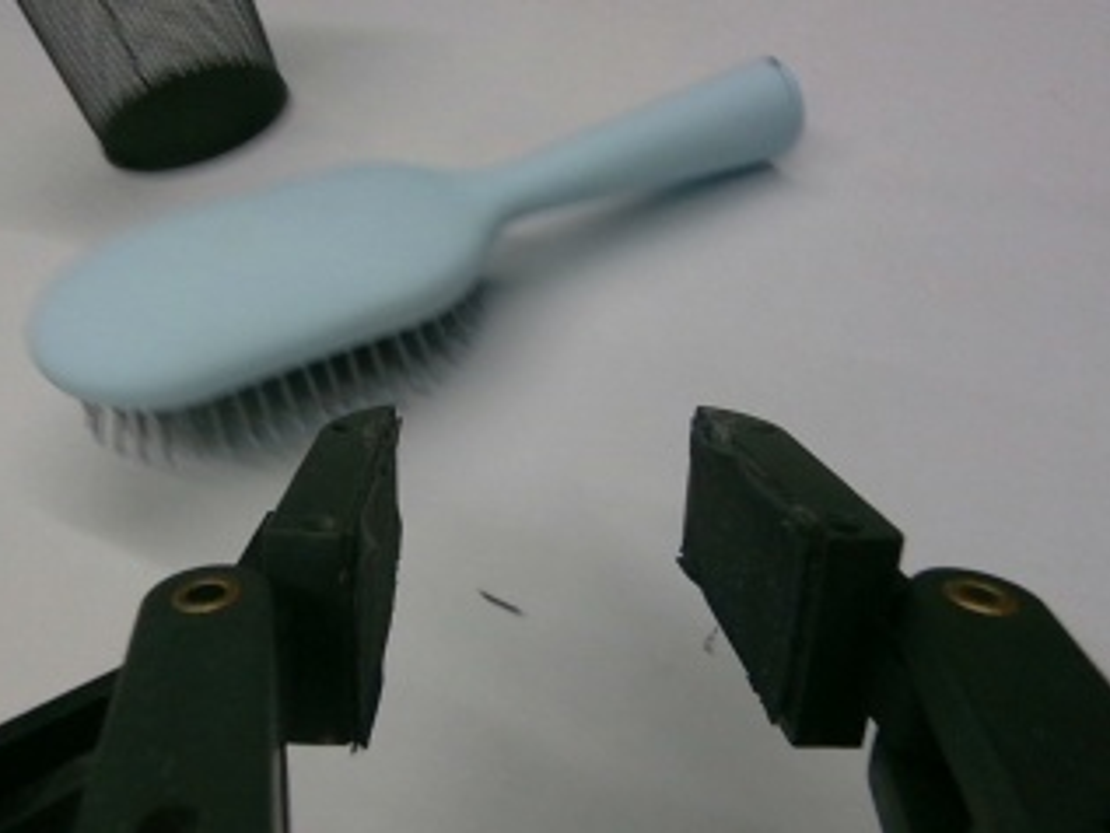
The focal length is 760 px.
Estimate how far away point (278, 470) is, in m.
0.19
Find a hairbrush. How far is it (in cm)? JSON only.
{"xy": [225, 323], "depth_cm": 17.0}
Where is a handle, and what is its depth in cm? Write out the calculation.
Pixel: (712, 131)
Edge pixels: (626, 116), (655, 187)
Size in pixels = √((655 − 626)² + (187 − 116)²) = 77 px
Actual size ≈ 2.2 cm
Distance from the camera = focal length × actual size ÷ size in pixels = 760 × 2.2 ÷ 77 = 21.7 cm
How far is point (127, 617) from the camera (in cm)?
17.2
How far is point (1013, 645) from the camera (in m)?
0.06
